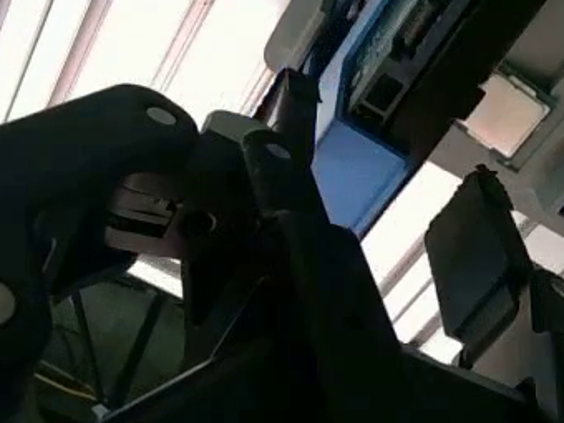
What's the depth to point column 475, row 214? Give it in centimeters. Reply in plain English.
It's 14 cm away.
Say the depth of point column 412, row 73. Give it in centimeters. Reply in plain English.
Roughly 14 cm.
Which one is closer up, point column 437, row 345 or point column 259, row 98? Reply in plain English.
Should be point column 259, row 98.
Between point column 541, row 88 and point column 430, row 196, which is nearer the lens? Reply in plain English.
Pretty sure it's point column 541, row 88.
